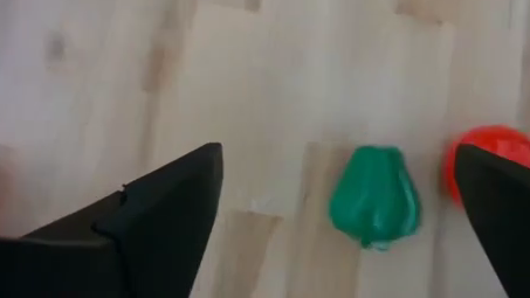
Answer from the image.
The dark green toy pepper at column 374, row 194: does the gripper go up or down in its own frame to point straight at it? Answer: Shift down.
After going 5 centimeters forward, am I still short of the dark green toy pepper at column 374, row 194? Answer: Yes.
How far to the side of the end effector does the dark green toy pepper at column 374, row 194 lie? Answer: Something like 34 millimeters right.
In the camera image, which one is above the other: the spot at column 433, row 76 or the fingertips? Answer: In the camera image, the spot at column 433, row 76 is above the fingertips.
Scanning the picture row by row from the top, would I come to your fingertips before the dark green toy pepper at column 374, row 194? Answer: Yes.
